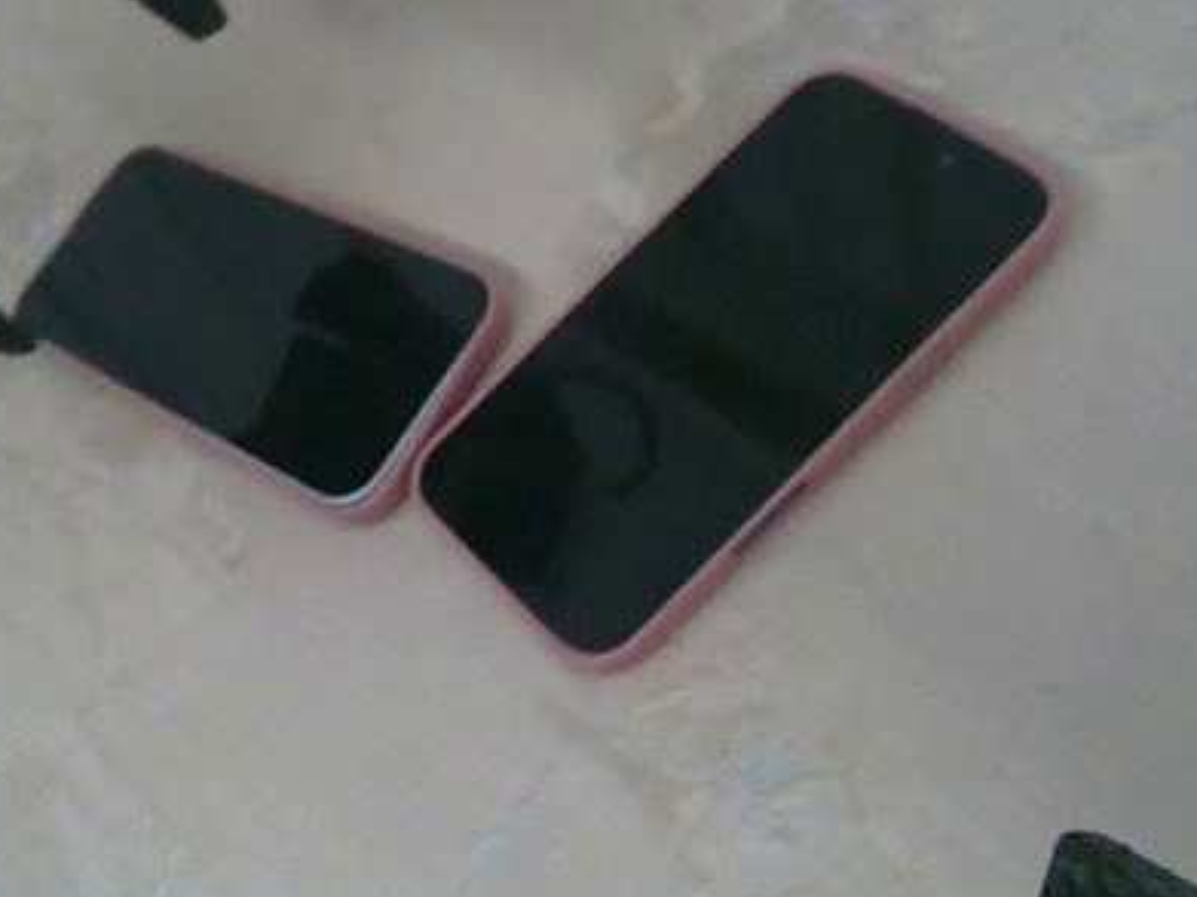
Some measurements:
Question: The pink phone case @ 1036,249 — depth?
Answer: ~25.8 cm.

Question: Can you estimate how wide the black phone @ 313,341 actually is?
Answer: ~7.0 cm.

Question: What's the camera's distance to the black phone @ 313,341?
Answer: ~31.7 cm.

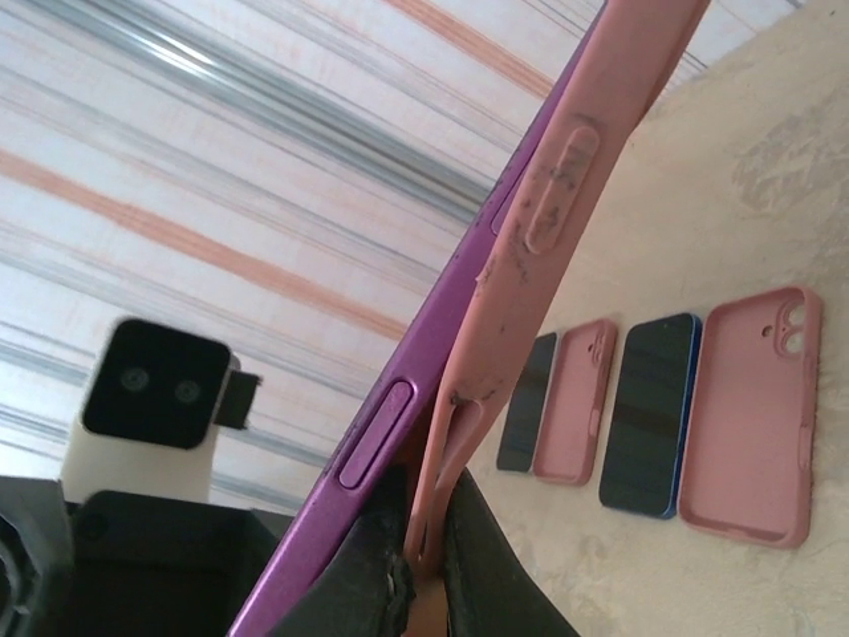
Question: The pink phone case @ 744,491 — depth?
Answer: ~29.6 cm.

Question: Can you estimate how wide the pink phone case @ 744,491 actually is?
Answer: ~7.3 cm.

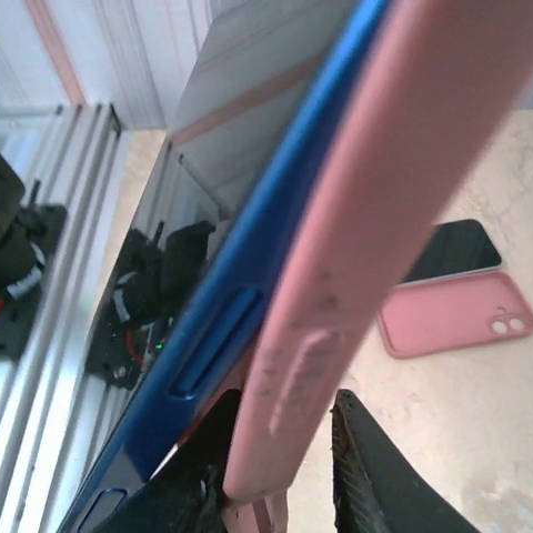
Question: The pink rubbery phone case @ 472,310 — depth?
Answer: ~43.3 cm.

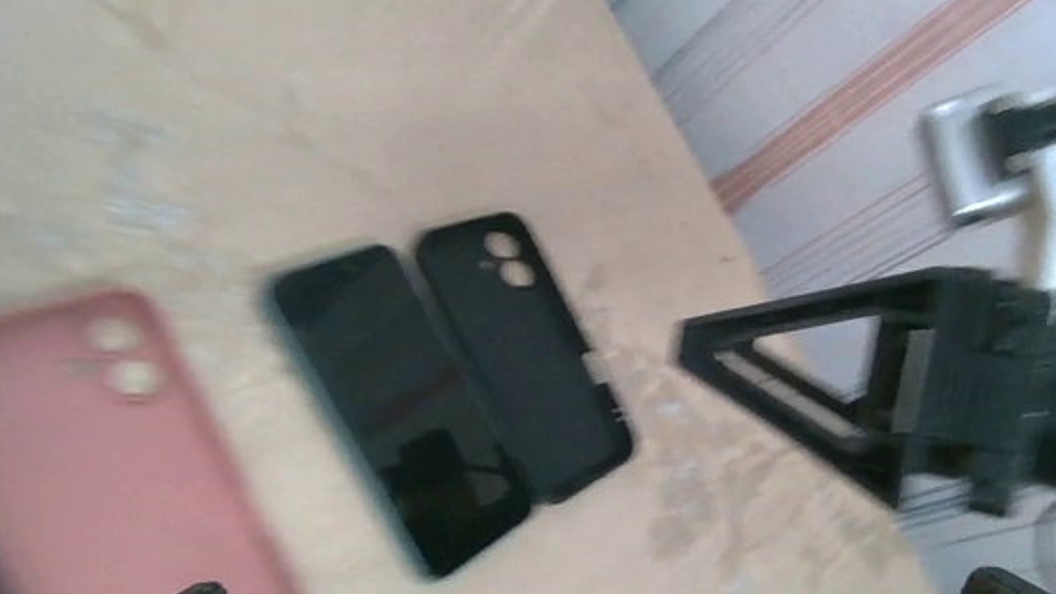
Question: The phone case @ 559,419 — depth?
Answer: ~38.6 cm.

